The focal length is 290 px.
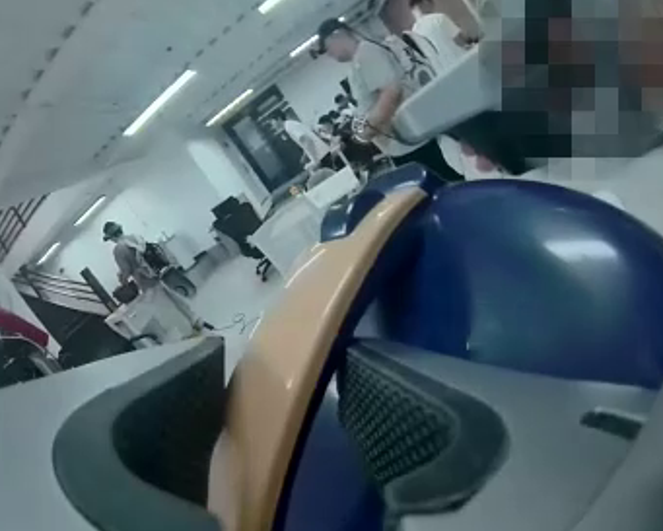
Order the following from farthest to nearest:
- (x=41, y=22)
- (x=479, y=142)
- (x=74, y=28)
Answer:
(x=74, y=28) → (x=41, y=22) → (x=479, y=142)

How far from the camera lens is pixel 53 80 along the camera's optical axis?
134.4cm

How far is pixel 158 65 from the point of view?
247.2 centimetres

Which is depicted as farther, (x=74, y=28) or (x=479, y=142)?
(x=74, y=28)

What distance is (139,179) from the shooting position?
4.194m

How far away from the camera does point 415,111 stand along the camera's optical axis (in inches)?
6.28

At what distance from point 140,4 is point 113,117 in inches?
76.22

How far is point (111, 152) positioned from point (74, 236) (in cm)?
200.0

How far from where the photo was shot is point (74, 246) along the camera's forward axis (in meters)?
4.271

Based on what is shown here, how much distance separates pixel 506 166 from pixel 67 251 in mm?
6524

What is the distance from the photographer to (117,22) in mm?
1294

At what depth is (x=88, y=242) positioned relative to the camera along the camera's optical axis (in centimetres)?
430.3

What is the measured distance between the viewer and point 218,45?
118.28 inches

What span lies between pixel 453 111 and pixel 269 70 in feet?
18.129

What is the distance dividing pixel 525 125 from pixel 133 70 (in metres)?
3.607

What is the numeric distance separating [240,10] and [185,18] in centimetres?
84.9

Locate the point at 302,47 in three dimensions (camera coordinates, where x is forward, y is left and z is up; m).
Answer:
(4.236, 0.402, 3.806)

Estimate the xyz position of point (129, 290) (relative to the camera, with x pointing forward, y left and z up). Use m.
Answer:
(3.008, 2.349, -0.396)

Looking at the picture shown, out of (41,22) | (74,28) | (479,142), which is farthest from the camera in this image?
(74,28)

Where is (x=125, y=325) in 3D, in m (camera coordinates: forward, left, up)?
(2.898, 2.300, -0.796)

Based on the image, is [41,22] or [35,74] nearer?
[41,22]

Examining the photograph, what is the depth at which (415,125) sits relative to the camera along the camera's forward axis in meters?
0.163

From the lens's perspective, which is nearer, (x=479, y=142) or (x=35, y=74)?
(x=479, y=142)
